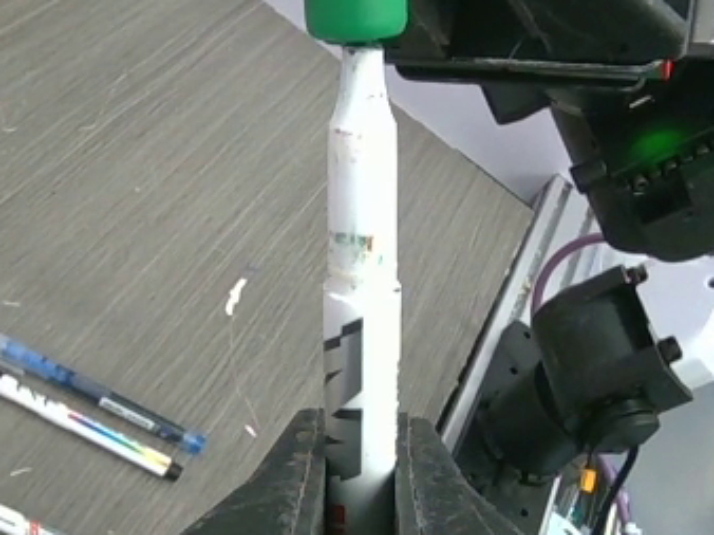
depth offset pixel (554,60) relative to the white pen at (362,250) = 47mm.
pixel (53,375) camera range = 417mm.
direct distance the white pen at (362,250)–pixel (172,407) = 370mm.
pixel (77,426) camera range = 407mm.
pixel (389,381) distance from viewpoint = 106mm.
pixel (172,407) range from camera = 447mm.
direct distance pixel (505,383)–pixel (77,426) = 288mm.
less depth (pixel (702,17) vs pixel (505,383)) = Pixel (702,17).
